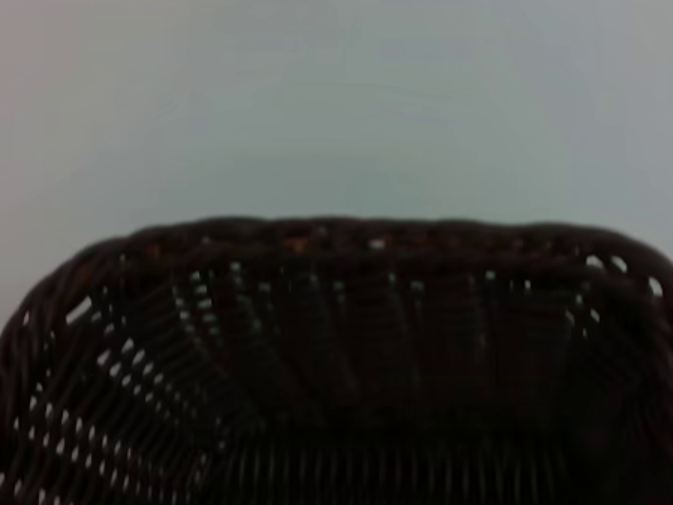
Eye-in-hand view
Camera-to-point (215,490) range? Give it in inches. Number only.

14

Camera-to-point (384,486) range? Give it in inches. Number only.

13

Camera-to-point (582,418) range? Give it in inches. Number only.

12

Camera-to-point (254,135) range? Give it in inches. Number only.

16

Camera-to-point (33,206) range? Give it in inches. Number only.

17

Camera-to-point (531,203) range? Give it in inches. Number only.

14

